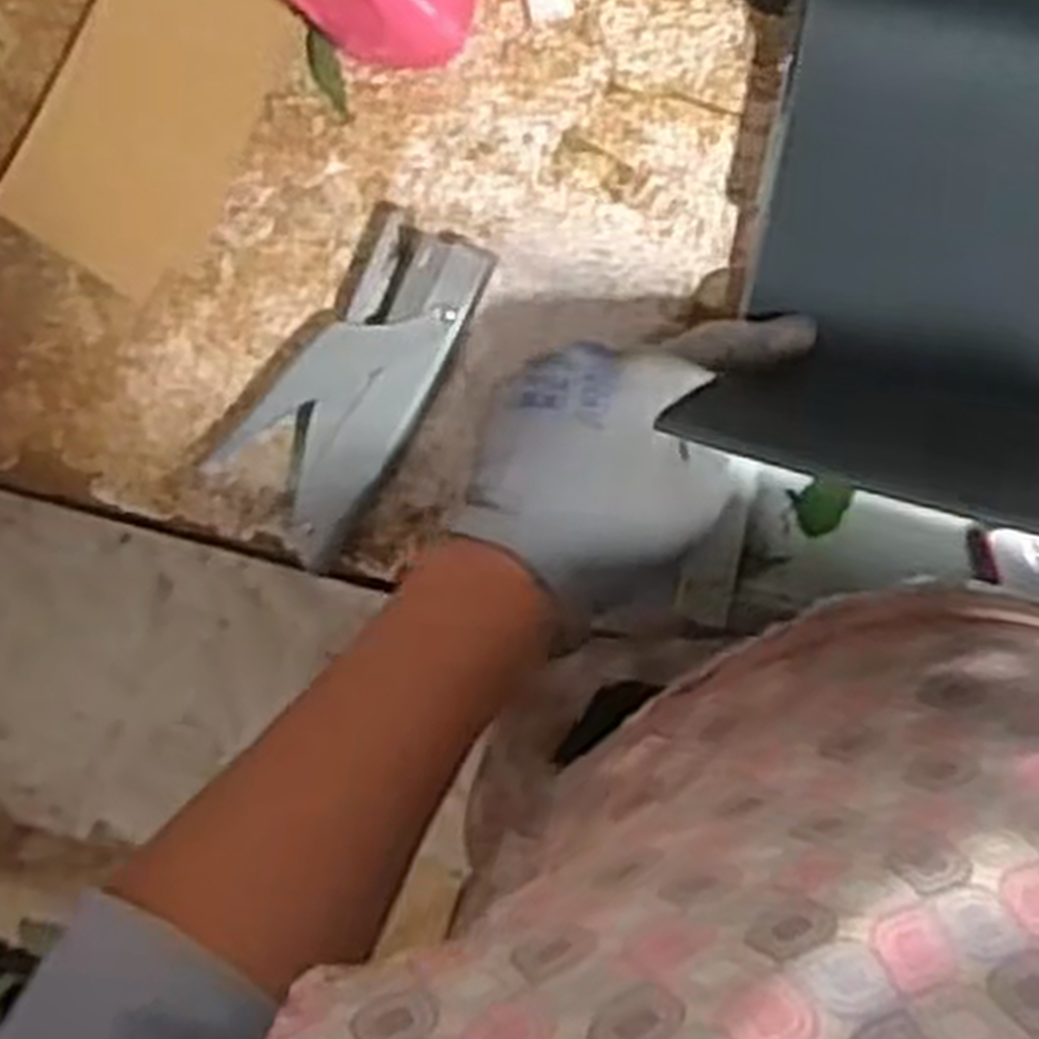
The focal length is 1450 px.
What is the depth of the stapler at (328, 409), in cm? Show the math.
Edges: (487, 250), (289, 554)
Real size ≈ 15.3 cm
Apparent size = √((487 - 289)² + (554 - 250)²) = 363 px
Depth = focal length × real size / apparent size = 1450 × 15.3 / 363 = 61.1 cm
